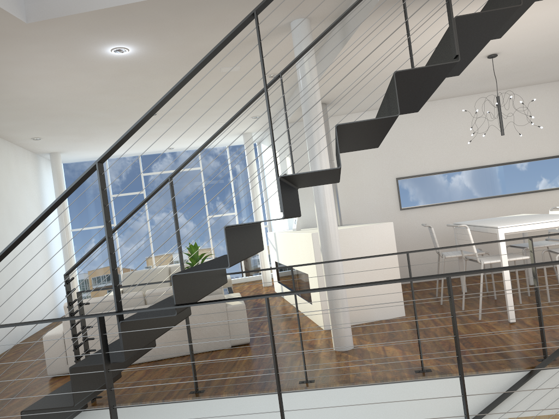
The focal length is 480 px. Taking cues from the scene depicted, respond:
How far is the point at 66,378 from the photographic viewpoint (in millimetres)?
3710

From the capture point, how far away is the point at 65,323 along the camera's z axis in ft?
12.4

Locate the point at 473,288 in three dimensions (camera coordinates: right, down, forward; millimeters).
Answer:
(2055, 707, 5124)

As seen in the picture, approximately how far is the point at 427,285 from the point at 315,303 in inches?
75.7

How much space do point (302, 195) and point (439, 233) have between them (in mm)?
1758

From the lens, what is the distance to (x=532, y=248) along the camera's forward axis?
2733 millimetres

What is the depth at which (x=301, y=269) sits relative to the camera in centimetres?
483

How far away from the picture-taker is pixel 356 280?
423 cm

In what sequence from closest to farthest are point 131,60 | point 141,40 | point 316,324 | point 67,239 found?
point 141,40 < point 131,60 < point 316,324 < point 67,239

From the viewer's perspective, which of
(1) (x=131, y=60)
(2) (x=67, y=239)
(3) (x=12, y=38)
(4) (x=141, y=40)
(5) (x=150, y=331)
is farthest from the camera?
(2) (x=67, y=239)

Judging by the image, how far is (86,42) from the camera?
3.39m

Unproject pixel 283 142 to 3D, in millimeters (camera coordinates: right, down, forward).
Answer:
(47, -1072, 6478)

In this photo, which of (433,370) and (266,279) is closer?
(433,370)

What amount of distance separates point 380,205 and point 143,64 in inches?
132

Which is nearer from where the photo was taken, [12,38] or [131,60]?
[12,38]

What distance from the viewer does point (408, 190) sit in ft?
20.0

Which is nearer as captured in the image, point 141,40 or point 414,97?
point 414,97

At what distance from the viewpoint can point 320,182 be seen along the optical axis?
2.55m

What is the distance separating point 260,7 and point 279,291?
4.85 m

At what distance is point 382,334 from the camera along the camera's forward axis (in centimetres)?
377

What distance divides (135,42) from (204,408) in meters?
2.56

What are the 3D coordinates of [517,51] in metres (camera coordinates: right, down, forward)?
(2.12, -1.52, 4.30)

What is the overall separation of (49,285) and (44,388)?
3.64 metres
